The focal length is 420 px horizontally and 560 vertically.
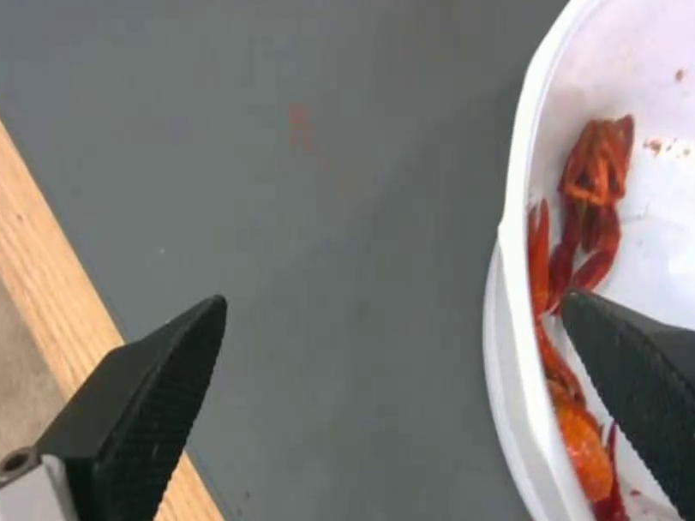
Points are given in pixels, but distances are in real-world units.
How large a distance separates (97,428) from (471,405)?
6.57 inches

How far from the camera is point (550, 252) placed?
210 millimetres

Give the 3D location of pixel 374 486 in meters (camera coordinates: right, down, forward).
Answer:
(0.013, 0.078, 0.191)

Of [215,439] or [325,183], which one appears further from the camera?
[325,183]

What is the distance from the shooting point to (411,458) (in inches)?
7.65

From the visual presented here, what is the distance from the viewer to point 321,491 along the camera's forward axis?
0.19m

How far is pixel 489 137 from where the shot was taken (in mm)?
235

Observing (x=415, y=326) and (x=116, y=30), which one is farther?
(x=116, y=30)

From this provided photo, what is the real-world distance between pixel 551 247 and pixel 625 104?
0.224 ft

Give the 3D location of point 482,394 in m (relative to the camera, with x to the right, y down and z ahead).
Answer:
(0.066, 0.049, 0.202)

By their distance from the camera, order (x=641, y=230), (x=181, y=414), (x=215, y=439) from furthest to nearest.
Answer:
(x=641, y=230), (x=215, y=439), (x=181, y=414)

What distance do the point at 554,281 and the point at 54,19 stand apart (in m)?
0.30

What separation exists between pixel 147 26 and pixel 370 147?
0.14 meters

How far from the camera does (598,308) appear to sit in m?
0.11

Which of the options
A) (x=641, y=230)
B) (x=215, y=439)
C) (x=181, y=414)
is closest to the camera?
(x=181, y=414)

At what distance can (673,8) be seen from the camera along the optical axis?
17.9 centimetres

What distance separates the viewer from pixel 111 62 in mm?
237

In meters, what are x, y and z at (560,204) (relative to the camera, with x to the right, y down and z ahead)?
(0.112, -0.022, 0.215)

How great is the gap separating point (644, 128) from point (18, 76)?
1.139 ft

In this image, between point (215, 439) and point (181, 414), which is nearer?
point (181, 414)

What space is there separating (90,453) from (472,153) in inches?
8.24

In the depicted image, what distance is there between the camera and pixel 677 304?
0.22 m

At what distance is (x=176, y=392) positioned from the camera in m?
0.10
